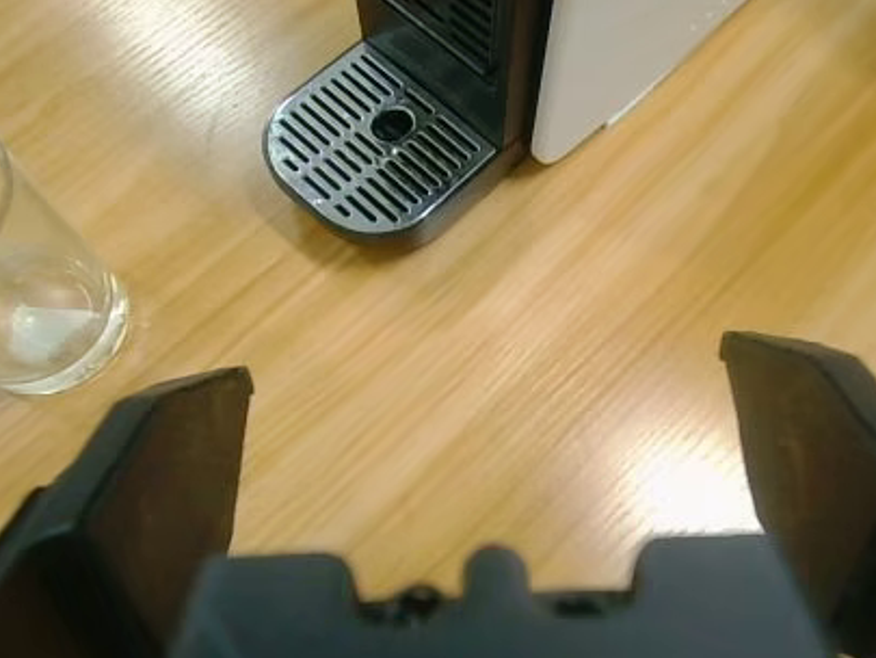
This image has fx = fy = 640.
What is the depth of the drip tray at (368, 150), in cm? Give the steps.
Physical span: about 8.2 cm
Opposite edges: (298, 91), (437, 208)
Span in pixels = sqrt((437 - 298)^2 + (208 - 91)^2) = 182 px
Distance = focal length * physical span / span in pixels = 640 * 8.2 / 182 = 28.8 cm
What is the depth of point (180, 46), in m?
0.312
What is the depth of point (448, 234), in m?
0.289
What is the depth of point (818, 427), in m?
0.092
